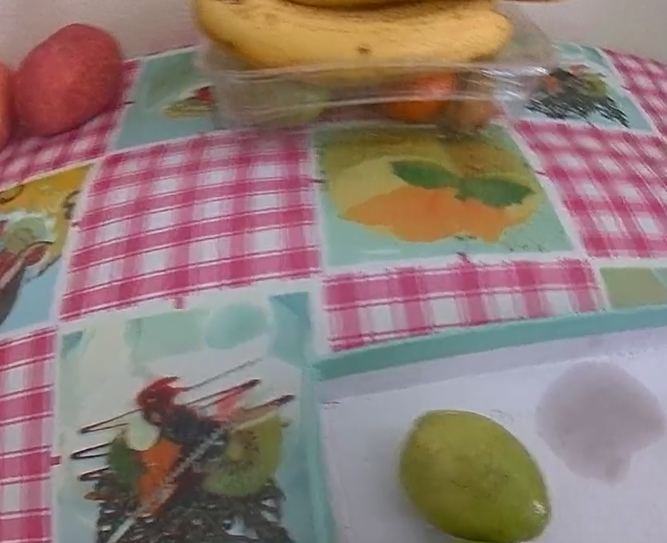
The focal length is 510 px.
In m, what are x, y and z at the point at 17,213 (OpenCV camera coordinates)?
(-0.189, -0.049, 0.266)

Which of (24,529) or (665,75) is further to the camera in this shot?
(665,75)

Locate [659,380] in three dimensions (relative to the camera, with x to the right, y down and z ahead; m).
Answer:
(0.143, 0.041, 0.187)

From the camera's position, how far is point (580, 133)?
30.3cm

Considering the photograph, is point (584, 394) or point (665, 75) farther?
point (665, 75)

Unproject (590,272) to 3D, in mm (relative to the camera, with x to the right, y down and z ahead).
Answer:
(119, -5, 219)

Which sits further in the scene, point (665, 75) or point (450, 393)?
point (665, 75)

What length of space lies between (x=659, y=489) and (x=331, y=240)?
0.177 meters

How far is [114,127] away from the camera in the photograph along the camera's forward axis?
1.037 ft

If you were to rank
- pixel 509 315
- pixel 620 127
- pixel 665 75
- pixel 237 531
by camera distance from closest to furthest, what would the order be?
1. pixel 237 531
2. pixel 509 315
3. pixel 620 127
4. pixel 665 75

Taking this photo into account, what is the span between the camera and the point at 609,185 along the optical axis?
26.0cm

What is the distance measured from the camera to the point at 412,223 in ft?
0.774

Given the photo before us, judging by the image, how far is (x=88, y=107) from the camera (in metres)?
0.309

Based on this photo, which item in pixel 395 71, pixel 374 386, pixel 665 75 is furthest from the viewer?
pixel 665 75

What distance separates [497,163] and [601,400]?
0.142 metres

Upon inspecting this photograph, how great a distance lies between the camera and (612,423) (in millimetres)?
177

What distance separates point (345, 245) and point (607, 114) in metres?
0.234

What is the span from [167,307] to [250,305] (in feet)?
0.124

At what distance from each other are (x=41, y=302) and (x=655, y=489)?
0.289 metres

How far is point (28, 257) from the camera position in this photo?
0.794 ft

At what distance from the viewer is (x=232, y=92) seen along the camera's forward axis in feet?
0.786

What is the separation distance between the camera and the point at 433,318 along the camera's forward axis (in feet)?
0.681

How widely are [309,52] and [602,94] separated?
0.236 meters
